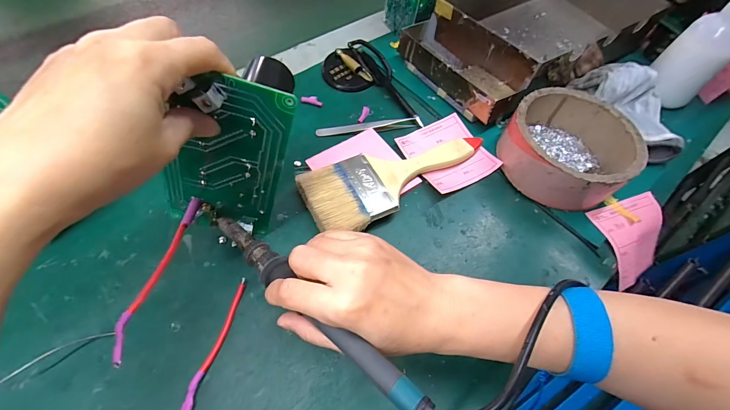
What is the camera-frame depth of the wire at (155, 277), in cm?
21.5
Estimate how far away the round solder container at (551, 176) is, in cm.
33.5
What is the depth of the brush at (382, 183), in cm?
32.3
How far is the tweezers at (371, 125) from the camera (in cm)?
36.5
